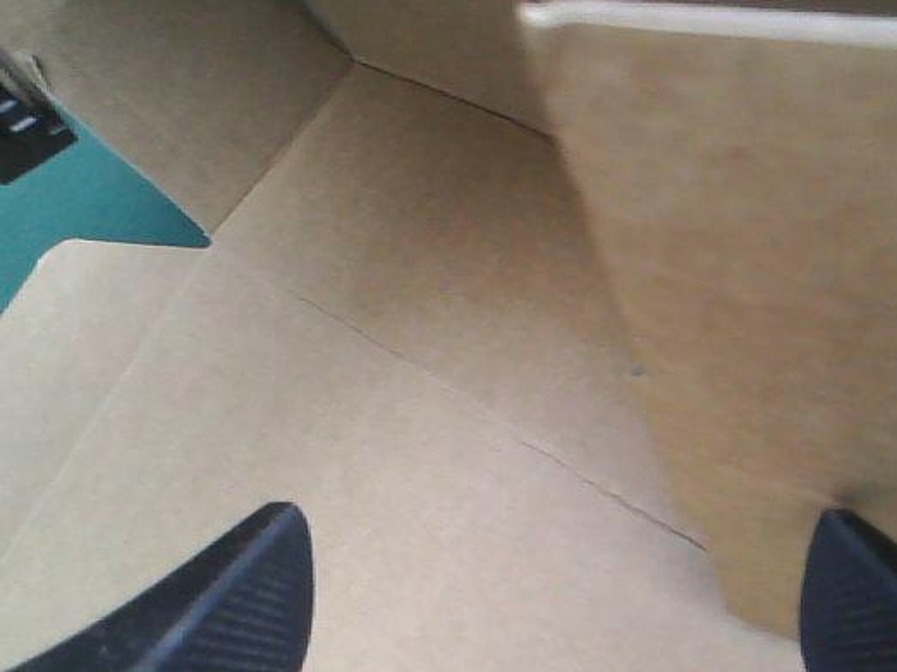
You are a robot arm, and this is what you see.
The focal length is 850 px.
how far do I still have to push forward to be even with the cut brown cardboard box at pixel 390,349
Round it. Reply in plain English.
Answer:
I'd say 17 cm.
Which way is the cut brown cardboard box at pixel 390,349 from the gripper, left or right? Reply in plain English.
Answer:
Left, as far as I can tell.
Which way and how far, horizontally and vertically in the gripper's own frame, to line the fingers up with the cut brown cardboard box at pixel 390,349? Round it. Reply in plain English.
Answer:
It's 6 cm to the left and 3 cm down.
